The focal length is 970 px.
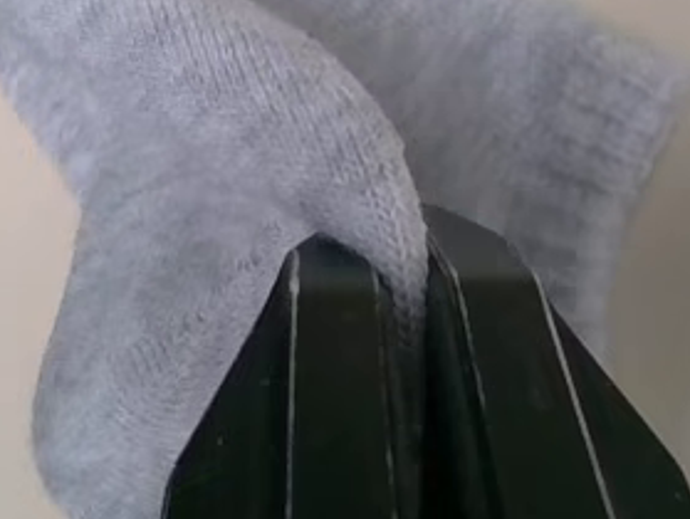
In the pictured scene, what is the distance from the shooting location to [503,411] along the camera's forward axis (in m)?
0.07

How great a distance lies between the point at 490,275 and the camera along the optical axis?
0.08 metres

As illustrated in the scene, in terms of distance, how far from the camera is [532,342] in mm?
71

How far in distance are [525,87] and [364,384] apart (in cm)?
6.2

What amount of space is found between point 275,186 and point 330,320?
1.38 inches

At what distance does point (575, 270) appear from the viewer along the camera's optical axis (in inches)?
4.38

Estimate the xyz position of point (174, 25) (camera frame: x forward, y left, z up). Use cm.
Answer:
(11.8, 2.1, 2.9)

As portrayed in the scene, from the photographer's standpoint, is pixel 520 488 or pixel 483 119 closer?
pixel 520 488

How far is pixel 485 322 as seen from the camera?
0.235 ft

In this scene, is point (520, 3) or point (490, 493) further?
point (520, 3)

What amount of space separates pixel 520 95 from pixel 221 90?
0.04 metres

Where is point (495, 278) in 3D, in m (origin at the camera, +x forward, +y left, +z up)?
(0.076, -0.012, -0.001)

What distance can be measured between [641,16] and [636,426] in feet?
0.21

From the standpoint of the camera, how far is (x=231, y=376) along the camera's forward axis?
6.9 centimetres

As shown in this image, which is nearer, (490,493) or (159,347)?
(490,493)

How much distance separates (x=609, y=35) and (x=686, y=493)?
0.212ft

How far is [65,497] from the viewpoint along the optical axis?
0.12m

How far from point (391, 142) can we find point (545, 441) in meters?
0.04

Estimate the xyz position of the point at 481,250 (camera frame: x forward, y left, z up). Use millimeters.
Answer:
(80, -11, 1)

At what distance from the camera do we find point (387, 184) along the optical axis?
0.09m

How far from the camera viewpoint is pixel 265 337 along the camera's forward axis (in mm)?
71
